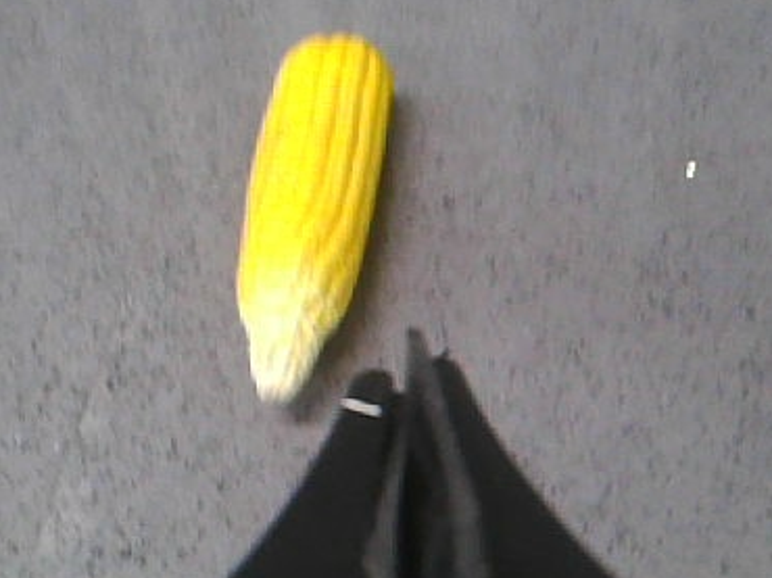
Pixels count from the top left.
### Align with the corn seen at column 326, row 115: left or right?
Confirmed: left.

### Still short of the corn after the jaws advance 6.1 inches straight ahead? Answer yes or no.
Yes

